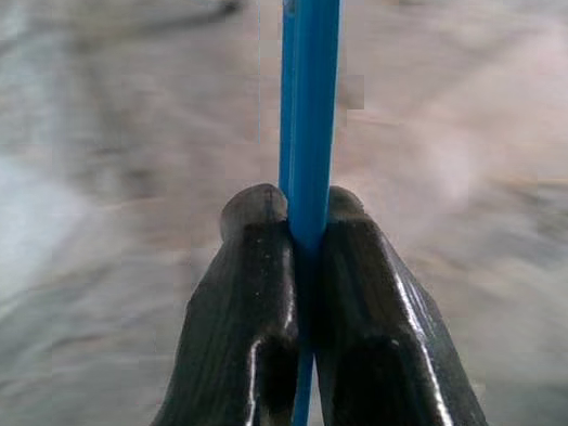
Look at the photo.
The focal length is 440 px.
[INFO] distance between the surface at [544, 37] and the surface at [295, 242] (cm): 98
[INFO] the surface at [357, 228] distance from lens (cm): 7
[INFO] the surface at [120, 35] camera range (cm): 79
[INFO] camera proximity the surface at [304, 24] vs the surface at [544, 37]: surface at [304, 24]
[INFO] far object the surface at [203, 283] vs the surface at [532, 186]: surface at [532, 186]
